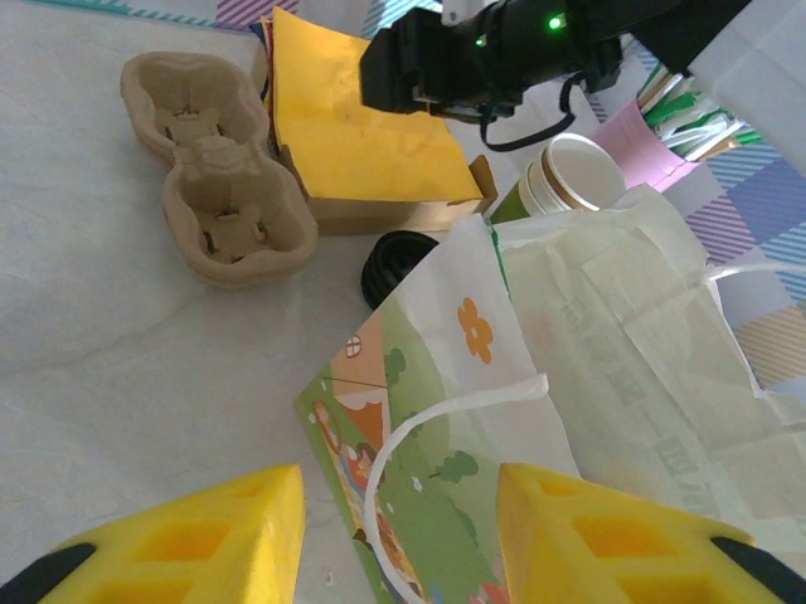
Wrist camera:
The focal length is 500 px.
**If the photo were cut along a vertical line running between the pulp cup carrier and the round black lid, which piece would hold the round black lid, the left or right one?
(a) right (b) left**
a

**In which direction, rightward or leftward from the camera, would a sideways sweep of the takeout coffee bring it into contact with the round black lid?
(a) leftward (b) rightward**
a

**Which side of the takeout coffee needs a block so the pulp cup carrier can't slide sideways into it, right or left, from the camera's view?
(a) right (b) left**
b

